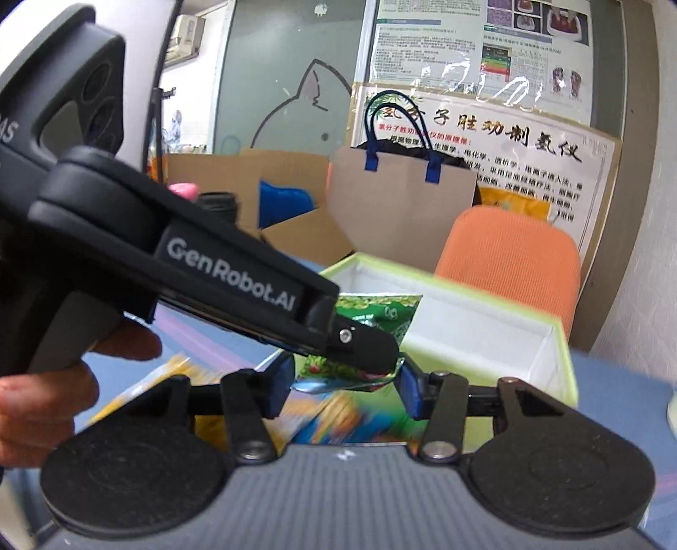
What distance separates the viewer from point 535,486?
40 mm

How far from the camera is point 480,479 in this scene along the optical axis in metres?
0.045

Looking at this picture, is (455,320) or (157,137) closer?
(455,320)

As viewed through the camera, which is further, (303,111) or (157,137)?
(303,111)

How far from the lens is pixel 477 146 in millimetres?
912

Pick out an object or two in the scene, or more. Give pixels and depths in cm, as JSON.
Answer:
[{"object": "green packet", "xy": [377, 312], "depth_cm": 15.3}, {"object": "box", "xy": [465, 321], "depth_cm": 37.4}, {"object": "paper bag", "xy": [397, 198], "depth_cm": 85.1}]

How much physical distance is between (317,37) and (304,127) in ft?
1.418

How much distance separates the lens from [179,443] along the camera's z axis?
0.169 ft

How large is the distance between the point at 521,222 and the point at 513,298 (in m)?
0.183

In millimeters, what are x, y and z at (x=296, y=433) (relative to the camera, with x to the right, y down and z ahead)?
(-41, 115, 223)

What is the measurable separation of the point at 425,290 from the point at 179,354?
30.6 cm

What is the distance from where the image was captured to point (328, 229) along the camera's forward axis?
34.63 inches

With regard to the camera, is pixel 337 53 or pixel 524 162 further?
pixel 337 53

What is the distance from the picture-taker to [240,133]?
137.9 cm

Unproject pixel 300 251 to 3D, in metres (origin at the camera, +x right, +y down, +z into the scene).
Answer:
(-0.117, -0.080, 0.738)

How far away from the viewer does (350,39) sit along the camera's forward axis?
0.971m

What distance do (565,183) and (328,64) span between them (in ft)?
3.316

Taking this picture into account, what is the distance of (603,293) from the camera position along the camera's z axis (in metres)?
0.839
